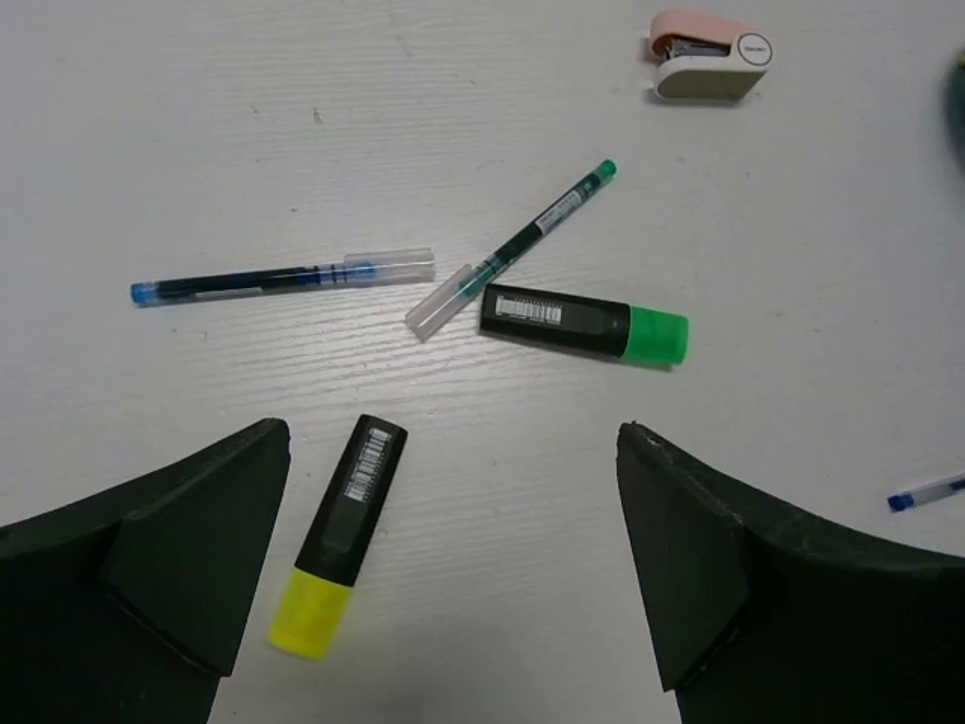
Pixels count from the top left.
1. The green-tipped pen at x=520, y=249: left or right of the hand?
The green-tipped pen at x=520, y=249? right.
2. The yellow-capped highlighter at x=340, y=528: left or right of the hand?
The yellow-capped highlighter at x=340, y=528? left.
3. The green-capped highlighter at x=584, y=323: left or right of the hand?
The green-capped highlighter at x=584, y=323? right.
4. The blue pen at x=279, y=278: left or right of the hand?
The blue pen at x=279, y=278? left.
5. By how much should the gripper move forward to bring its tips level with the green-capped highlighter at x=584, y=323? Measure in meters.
Looks like 0.120 meters.
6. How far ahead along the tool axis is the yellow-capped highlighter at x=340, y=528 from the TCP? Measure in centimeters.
About 2.7 centimeters, forward only.
